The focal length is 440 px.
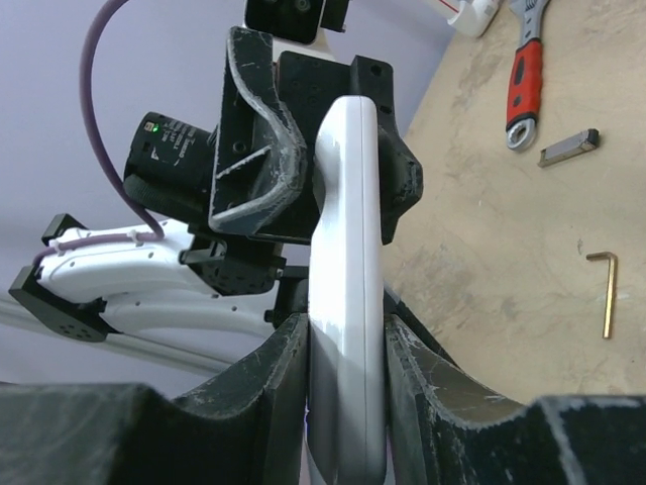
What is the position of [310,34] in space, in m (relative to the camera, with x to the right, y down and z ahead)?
(-0.007, -0.119, 0.253)

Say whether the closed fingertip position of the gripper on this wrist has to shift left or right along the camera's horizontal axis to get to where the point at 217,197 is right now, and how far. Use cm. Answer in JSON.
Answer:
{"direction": "left", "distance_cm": 5.5}

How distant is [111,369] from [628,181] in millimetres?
779

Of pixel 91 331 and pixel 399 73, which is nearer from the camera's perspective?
pixel 91 331

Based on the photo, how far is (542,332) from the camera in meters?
0.317

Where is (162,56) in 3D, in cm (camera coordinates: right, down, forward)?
(-22.9, -26.6, 64.2)

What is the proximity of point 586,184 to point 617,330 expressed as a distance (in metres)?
0.122

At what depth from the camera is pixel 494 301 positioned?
0.377 m

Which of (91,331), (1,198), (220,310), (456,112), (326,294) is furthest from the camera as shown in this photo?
(1,198)

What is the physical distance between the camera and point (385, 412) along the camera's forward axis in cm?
10.9

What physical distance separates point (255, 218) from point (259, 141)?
1.45 inches

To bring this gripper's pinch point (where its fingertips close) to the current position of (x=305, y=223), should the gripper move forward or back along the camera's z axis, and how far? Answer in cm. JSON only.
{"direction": "forward", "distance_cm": 6.5}

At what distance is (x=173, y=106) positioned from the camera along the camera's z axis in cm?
66.0

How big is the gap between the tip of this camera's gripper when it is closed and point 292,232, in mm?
78

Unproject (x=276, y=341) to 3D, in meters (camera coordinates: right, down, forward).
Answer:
(-0.012, 0.026, 0.114)

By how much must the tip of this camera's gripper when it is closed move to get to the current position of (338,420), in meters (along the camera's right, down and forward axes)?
(-0.004, 0.016, -0.040)

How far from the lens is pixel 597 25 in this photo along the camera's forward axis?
38.2 centimetres

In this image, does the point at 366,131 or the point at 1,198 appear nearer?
the point at 366,131

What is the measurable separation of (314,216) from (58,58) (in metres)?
0.583

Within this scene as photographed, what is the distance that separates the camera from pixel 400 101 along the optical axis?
2.342ft

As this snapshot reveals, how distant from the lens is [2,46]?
1.957 feet

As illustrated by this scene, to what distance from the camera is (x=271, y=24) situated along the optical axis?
0.812ft

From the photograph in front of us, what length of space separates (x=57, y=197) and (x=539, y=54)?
0.660m

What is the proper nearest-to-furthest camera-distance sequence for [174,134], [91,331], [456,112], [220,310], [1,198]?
[174,134] → [220,310] → [91,331] → [456,112] → [1,198]

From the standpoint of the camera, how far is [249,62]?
202 mm

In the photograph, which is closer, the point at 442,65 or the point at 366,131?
the point at 366,131

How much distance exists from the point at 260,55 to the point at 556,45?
36.2 centimetres
